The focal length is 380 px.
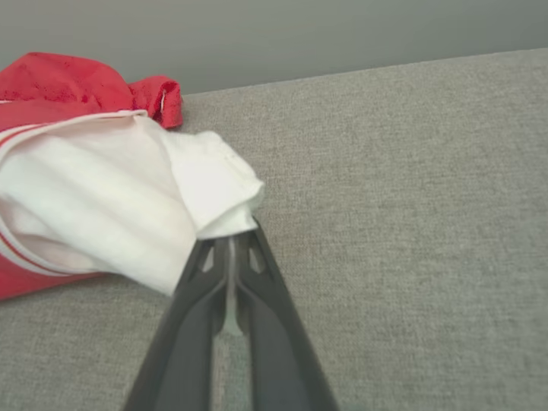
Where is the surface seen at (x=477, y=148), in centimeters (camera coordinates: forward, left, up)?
(18.7, -9.4, 2.7)

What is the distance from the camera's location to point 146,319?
6.02 inches

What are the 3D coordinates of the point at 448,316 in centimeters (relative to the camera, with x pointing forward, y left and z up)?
(14.7, -6.3, -4.0)

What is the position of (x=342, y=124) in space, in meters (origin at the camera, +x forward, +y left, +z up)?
(0.204, -0.036, 0.044)

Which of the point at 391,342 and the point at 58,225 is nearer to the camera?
the point at 58,225

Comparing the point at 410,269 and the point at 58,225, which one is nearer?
the point at 58,225

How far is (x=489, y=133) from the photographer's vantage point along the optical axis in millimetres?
191

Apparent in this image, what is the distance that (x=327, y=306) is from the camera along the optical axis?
15.1 cm

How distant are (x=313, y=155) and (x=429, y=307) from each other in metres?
0.09

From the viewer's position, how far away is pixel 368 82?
0.22 m

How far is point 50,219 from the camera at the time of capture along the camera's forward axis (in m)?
0.11

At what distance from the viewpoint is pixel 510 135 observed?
18.9 cm

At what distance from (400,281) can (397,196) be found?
0.04m

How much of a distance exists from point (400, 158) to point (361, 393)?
4.16 inches

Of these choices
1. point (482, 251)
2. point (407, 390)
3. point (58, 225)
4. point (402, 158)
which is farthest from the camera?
point (402, 158)

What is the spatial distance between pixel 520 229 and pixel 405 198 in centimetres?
4.4

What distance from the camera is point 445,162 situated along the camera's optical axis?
0.18 meters

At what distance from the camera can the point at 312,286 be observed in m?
0.16

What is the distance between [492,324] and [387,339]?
3.7 centimetres

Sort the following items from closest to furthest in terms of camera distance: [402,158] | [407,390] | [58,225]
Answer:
[58,225]
[407,390]
[402,158]

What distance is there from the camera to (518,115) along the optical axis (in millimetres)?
196

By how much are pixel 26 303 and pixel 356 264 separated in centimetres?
15.0
